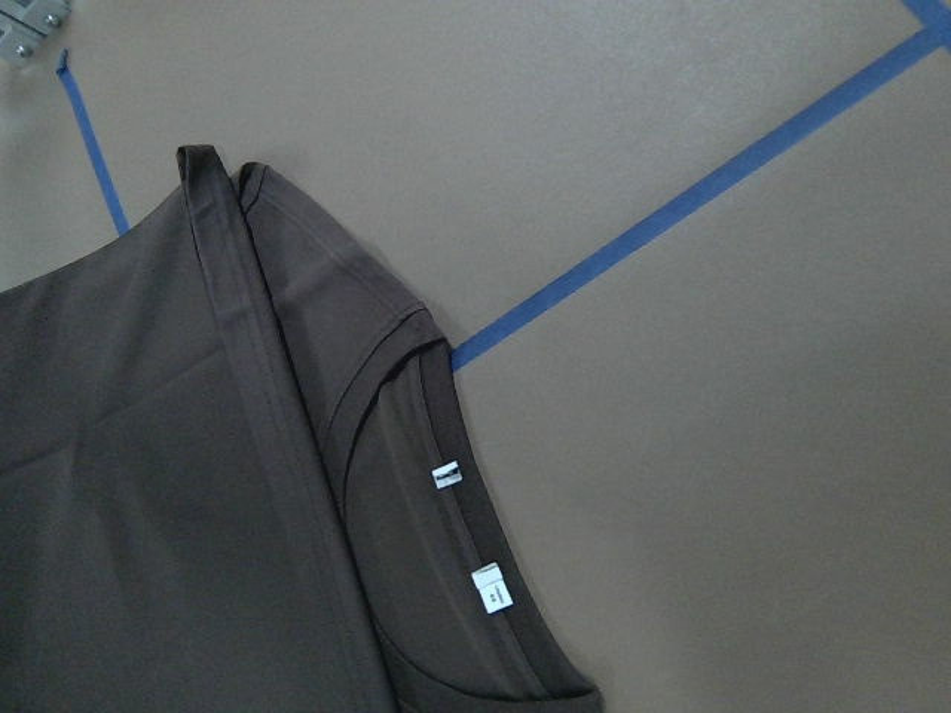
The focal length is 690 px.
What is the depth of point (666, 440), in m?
0.285
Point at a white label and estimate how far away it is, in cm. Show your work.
Pixel: (486, 578)
Edges: (483, 566), (501, 609)
Size in pixels = √((501 - 483)² + (609 - 566)²) = 47 px
True size ≈ 2.0 cm
Depth = focal length × true size / size in pixels = 690 × 2.0 / 47 = 29.4 cm
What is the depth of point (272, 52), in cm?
40.3
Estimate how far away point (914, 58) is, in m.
0.264
